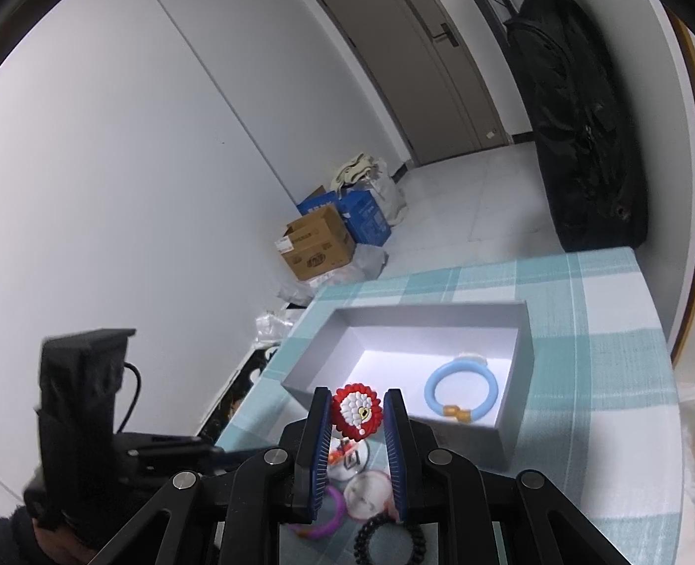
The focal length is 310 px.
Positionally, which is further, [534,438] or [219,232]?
[219,232]

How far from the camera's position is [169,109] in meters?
0.967

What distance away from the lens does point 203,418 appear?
988mm

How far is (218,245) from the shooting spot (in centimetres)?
114.6

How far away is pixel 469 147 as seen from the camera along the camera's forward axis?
219.6 cm

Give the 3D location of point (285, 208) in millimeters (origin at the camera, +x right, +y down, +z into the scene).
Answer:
(-301, -360, 1434)

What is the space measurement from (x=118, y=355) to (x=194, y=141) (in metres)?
1.222

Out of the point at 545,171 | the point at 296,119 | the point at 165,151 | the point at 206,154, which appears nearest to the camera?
the point at 545,171

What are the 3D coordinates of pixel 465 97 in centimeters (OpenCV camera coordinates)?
(88.3, -145.8, 192.7)

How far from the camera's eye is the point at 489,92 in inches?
70.91

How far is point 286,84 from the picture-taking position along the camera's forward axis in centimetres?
151.4

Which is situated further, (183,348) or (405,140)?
(405,140)

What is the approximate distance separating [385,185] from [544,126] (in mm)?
1335

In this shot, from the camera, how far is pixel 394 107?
2.254 metres

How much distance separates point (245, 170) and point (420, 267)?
0.882m

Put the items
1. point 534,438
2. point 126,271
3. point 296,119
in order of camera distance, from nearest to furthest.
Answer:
point 534,438, point 126,271, point 296,119

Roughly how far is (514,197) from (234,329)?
1.418 metres

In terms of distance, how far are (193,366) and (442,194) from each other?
63.54 inches

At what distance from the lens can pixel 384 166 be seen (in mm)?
1658

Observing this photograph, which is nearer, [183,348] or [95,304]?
[95,304]

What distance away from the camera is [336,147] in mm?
1814

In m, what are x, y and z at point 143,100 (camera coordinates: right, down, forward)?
(-0.821, -0.764, 0.868)

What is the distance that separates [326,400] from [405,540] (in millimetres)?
138
